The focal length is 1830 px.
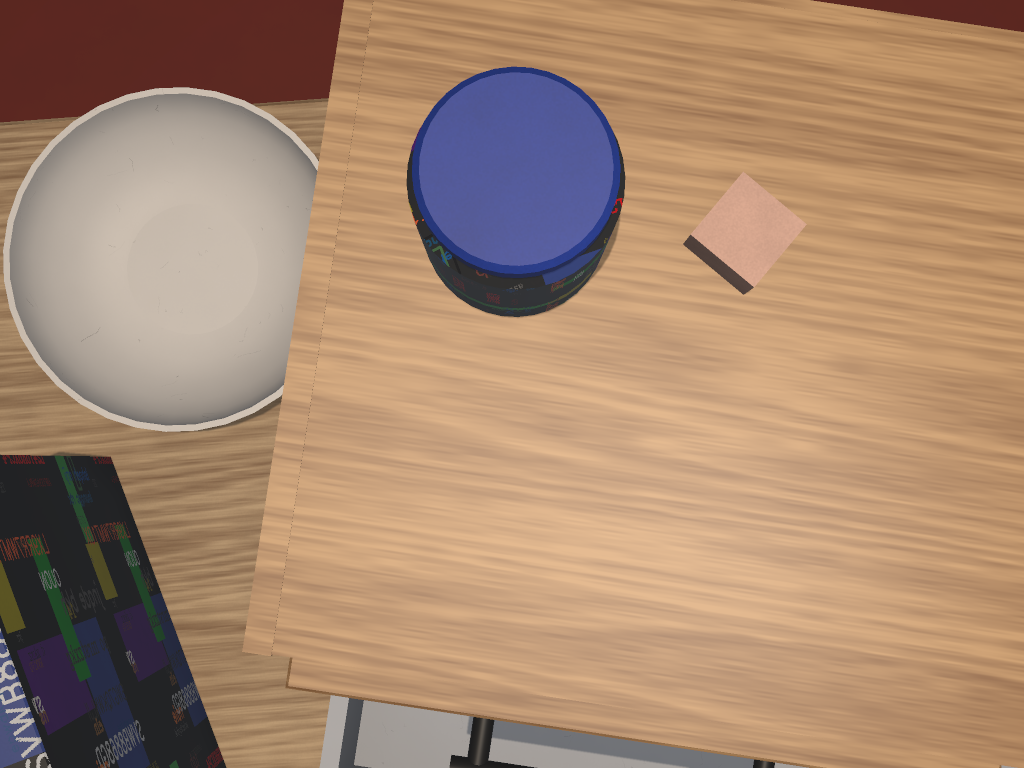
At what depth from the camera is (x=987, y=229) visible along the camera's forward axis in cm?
61.2

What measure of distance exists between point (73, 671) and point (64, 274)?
0.871 feet

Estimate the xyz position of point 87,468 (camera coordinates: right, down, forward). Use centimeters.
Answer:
(-19.9, 4.0, 85.9)

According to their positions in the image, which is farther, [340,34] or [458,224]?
[340,34]

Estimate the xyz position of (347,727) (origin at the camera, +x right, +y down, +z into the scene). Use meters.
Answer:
(-0.073, 0.152, 0.811)

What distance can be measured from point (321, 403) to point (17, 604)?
0.491 feet

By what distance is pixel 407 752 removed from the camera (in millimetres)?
901

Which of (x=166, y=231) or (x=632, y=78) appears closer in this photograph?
(x=632, y=78)

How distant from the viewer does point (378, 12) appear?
61.5 centimetres

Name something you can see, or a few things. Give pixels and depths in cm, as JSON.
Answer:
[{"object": "bowl", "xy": [163, 257], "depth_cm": 92.0}]

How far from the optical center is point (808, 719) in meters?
0.605

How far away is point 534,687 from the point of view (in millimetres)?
605

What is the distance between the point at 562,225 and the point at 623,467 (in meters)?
0.140

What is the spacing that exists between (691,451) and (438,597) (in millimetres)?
97

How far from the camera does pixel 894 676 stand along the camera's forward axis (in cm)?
60.5

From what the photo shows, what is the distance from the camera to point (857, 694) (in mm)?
605

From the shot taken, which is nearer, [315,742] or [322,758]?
[322,758]

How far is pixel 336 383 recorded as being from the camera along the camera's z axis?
60.9 cm
